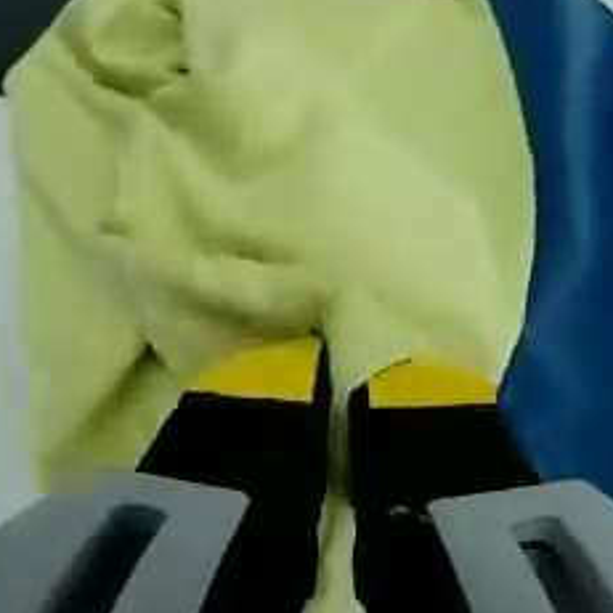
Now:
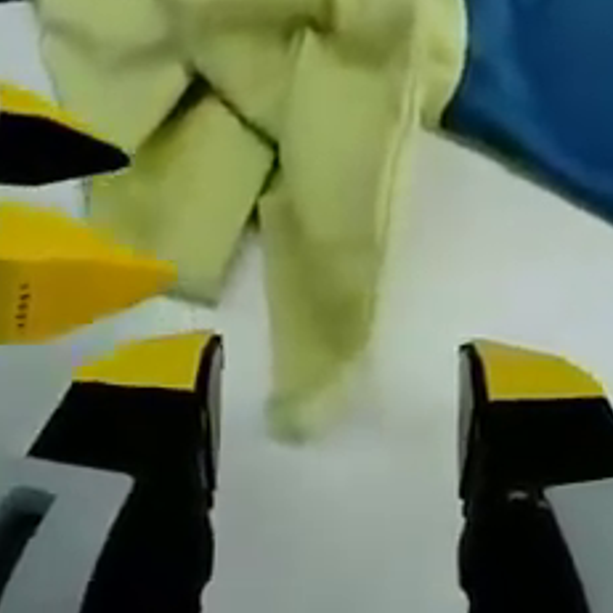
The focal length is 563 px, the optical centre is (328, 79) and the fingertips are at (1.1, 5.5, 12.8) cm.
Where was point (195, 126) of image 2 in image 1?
[159, 397]
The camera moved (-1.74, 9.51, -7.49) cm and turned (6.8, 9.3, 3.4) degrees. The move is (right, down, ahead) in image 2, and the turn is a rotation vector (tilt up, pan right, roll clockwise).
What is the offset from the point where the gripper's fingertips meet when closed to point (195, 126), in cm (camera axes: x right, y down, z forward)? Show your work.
In image 1: (159, 397)
Lens distortion: too large to triangulate
Estimated depth: about 19.5 cm
Right of the camera = (x - centre x) * depth / focal length = (195 - 328) * 19.5 / 563 = -4.6 cm
Down from the camera = (y - centre y) * depth / focal length = (126 - 79) * 19.5 / 563 = 1.6 cm
Offset = (right, down, depth) - fingertips = (-4.6, 1.6, 19.5) - (1.1, 5.5, 12.8) = (-5.7, -3.9, 6.7) cm
Would closing now pinch that exact spot? no
